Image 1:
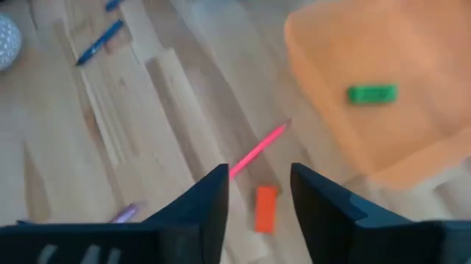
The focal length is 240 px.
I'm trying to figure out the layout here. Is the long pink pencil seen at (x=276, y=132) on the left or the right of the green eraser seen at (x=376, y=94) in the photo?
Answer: left
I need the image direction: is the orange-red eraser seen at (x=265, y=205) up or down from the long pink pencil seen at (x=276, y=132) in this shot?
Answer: down
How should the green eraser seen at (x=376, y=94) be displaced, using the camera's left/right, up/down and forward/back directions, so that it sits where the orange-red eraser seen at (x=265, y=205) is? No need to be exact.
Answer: 12cm to the left, 12cm down, 0cm forward
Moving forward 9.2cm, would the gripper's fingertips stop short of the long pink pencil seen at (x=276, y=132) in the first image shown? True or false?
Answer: true
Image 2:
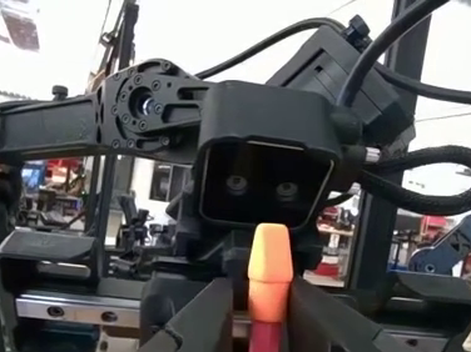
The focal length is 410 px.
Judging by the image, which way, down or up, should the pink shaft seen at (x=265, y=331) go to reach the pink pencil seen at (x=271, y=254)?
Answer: up
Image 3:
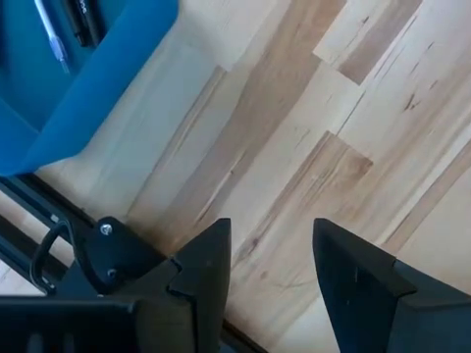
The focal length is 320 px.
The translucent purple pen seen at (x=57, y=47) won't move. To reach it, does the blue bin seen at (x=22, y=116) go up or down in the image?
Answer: up
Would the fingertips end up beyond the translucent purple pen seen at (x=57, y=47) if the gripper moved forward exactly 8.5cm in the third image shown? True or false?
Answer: false
